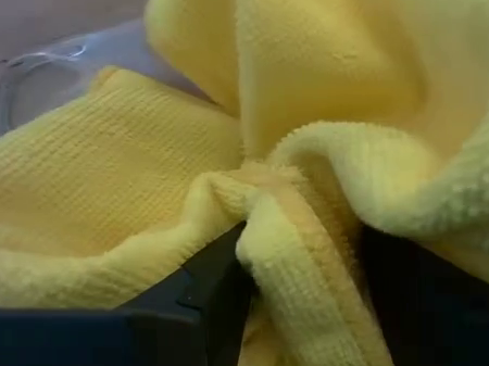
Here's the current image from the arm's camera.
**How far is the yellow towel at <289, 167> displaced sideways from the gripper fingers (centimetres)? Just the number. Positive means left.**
0.8

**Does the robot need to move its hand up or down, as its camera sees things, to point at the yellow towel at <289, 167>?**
up

